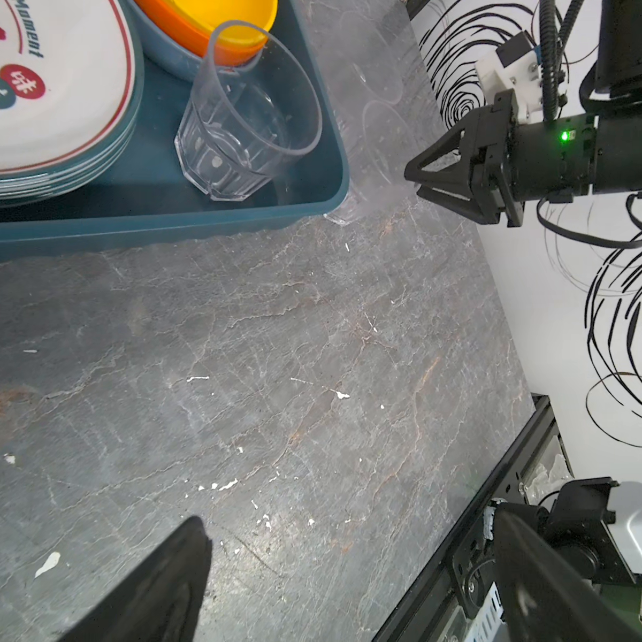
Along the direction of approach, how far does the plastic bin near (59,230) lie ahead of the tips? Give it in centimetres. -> That'd be 9.9 cm.
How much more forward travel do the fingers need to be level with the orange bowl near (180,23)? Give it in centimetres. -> 23.5 cm more.
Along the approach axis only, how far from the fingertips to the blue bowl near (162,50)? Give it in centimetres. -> 24.3 cm from the fingertips.
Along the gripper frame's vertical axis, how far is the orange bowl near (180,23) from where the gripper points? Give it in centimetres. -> It's 14.9 cm up in the gripper's frame.
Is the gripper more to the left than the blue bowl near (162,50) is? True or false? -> false
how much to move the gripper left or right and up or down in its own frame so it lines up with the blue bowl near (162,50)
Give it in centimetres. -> Shift 12.9 cm to the left and 13.6 cm up.
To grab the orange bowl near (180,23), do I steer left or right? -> Left, as far as I can tell.
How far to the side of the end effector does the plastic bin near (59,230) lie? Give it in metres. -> It's 0.128 m to the left.
